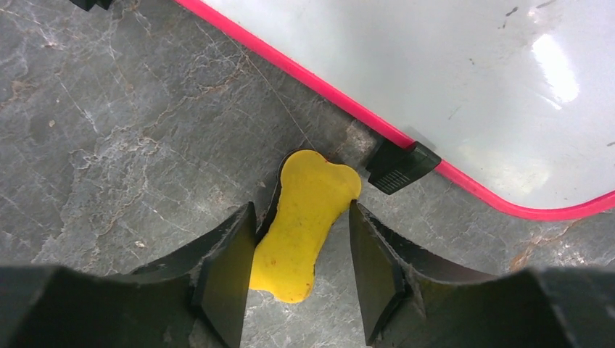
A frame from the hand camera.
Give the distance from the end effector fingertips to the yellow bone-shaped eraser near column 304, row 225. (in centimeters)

1.1

